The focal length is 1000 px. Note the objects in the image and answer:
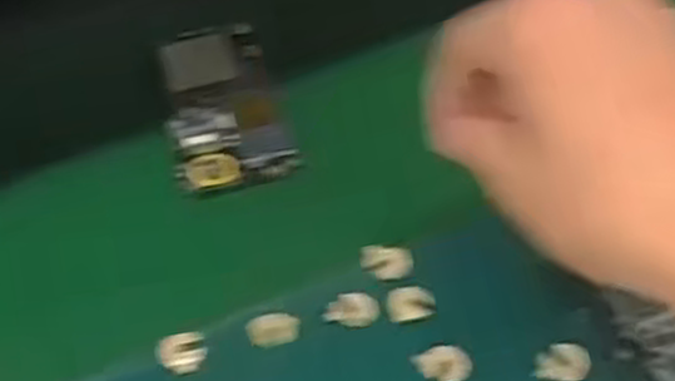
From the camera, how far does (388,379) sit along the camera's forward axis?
44.8 centimetres

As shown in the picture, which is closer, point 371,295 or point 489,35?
point 489,35

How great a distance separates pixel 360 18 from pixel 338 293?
0.233m

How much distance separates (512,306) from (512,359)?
1.08 inches

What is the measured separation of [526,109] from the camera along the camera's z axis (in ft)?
1.071

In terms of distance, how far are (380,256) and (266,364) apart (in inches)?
3.11

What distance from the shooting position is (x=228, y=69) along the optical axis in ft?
1.919

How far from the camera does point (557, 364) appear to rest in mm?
453

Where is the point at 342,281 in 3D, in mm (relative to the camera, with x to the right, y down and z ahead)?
(2, 43, 478)

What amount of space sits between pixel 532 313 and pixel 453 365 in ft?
0.164

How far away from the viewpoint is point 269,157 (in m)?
0.542

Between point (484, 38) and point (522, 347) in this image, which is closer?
point (484, 38)

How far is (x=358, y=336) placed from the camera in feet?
1.508

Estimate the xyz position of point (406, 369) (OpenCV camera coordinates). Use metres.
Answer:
(0.030, 0.080, 0.451)

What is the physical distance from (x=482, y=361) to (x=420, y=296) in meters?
0.041

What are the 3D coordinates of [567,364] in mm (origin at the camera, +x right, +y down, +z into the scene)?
(101, 77, 453)

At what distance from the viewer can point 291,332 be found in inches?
18.00

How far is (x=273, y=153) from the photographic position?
54.3cm

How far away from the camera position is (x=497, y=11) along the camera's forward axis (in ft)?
1.123

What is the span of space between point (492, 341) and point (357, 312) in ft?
0.205

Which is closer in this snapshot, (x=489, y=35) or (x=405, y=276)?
(x=489, y=35)
